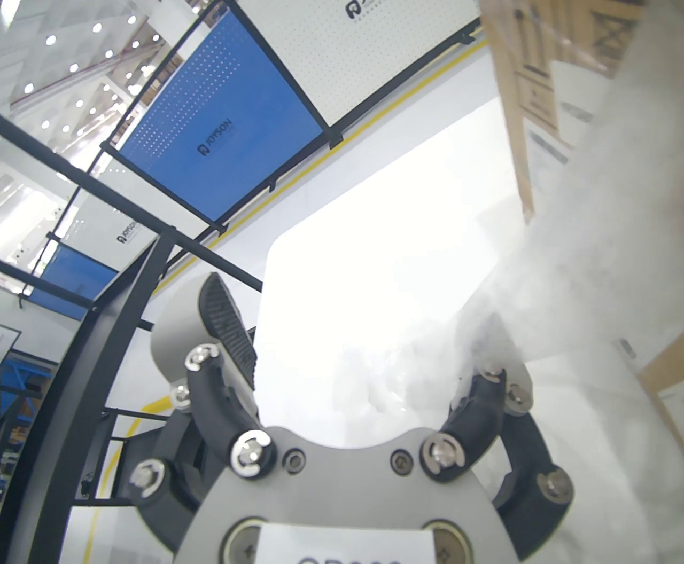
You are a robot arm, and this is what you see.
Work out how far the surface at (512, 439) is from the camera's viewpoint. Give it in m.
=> 0.077 metres
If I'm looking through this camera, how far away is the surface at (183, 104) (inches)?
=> 70.7 inches
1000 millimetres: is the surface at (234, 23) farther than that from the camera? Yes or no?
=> yes
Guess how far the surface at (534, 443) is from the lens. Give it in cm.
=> 7.2 centimetres
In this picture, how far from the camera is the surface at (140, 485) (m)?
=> 0.062 metres
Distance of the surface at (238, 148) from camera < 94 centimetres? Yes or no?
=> no
